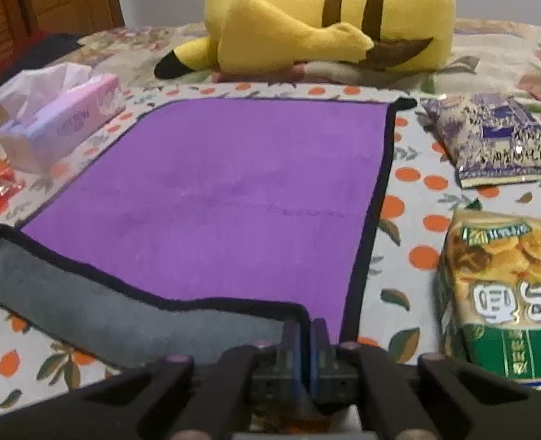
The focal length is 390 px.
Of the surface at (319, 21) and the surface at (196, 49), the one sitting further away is the surface at (196, 49).
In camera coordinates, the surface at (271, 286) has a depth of two hundred twenty-two millimetres.
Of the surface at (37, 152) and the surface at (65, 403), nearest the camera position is the surface at (65, 403).
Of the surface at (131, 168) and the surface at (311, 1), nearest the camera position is the surface at (131, 168).
